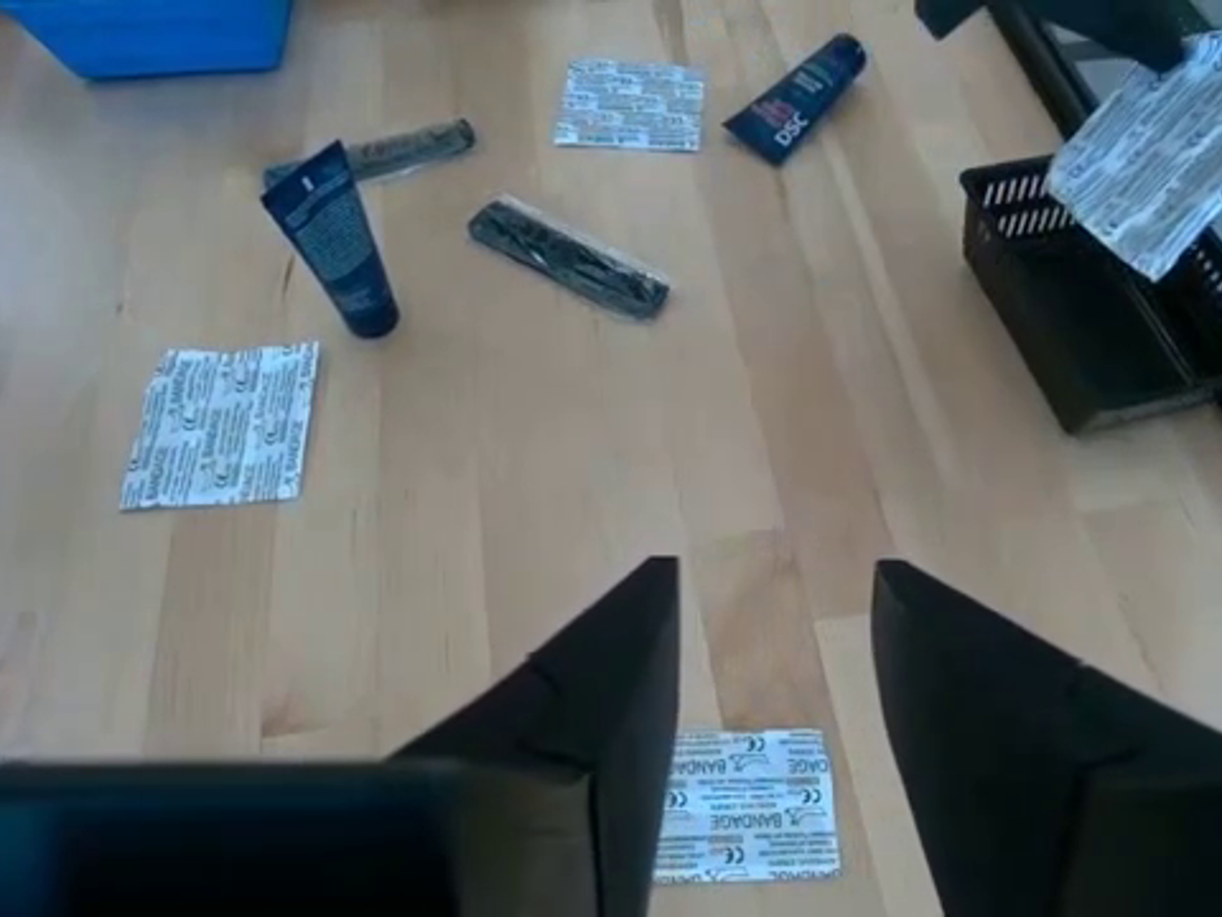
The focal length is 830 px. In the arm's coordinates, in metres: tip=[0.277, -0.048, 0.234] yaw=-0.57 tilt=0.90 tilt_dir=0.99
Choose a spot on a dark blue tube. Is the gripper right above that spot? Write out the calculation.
Dark blue tube: at (311, 202)
Spot straight below the gripper: (724, 832)
Gap right in the image ≈ -0.185 m
Gap up in the image ≈ 0.244 m
Image right, in the arm's axes = (cos(yaw), sin(yaw)) = (cos(-0.57), sin(-0.57)) = (0.842, -0.540)
Image up, in the arm's axes = (-sin(yaw), cos(yaw)) = (0.540, 0.842)
Move = gap right * image right + gap up * image up = -0.185 * (0.842, -0.540) + 0.244 * (0.540, 0.842) = (-0.024, 0.305) m
New position = tip + move = (0.277, -0.048) + (-0.024, 0.305) = (0.253, 0.257) m
Distance to move = sqrt((-0.024)^2 + 0.305^2) = 0.306 m
Lined up (within 0.02 m)? 0.306 >= 0.02, so no
